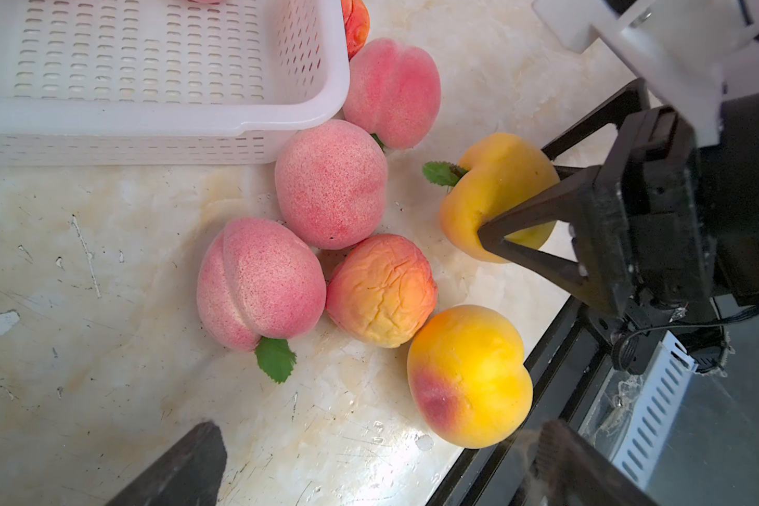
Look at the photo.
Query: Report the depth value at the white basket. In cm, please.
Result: Its depth is about 26.9cm.
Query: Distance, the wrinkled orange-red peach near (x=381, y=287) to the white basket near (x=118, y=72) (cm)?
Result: Roughly 25.8cm.
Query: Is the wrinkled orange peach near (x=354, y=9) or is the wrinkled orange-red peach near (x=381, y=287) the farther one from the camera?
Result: The wrinkled orange peach is more distant.
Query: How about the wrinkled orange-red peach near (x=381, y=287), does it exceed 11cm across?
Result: No
